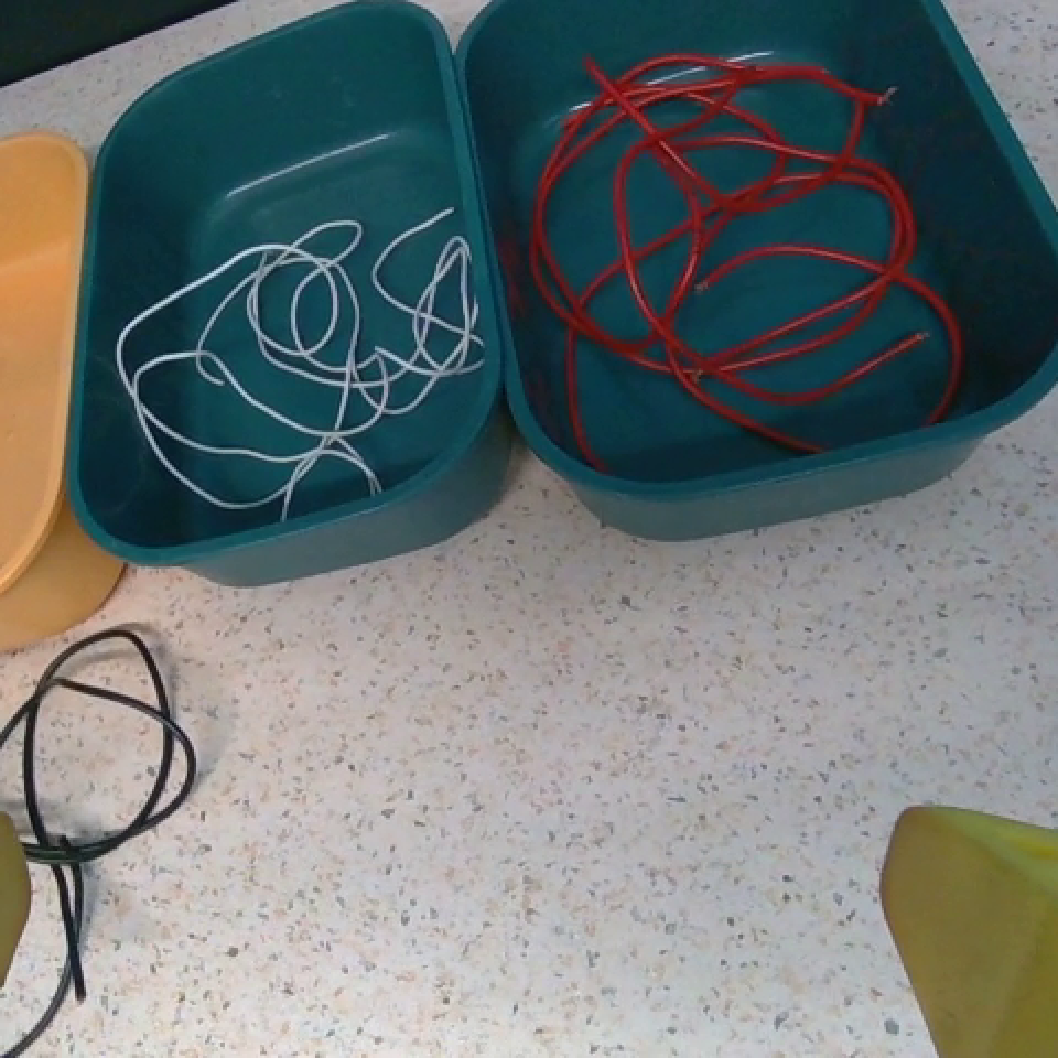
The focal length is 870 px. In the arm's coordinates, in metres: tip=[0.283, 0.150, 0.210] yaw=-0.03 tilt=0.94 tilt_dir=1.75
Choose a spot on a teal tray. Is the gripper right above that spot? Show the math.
Teal tray: at (331, 120)
Where the gripper would land: (630, 920)
Offset right in the picture ≈ -0.100 m
Offset up in the picture ≈ 0.347 m
Picture right, in the arm's axes = (cos(yaw), sin(yaw)) = (cos(-0.03), sin(-0.03)) = (1.000, -0.030)
Picture up, in the arm's axes = (-sin(yaw), cos(yaw)) = (0.030, 1.000)
Move = offset right × picture right + offset up × picture up = -0.100 × (1.000, -0.030) + 0.347 × (0.030, 1.000) = (-0.090, 0.350) m
New position = tip + move = (0.283, 0.150) + (-0.090, 0.350) = (0.193, 0.500) m
Distance to move = √((-0.090)² + 0.350²) = 0.361 m
Lined up (within 0.02 m)? 0.361 ≥ 0.02, so no
